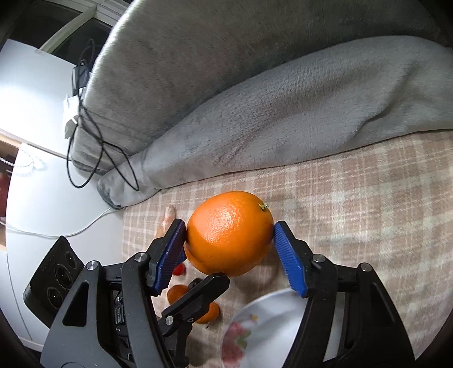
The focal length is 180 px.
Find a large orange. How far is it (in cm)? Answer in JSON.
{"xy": [230, 230], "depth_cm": 10.7}
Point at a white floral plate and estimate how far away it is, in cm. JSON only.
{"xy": [274, 321], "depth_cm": 11.5}
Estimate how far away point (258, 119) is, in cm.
15.0
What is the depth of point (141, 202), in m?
0.367
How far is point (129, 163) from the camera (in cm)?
29.7
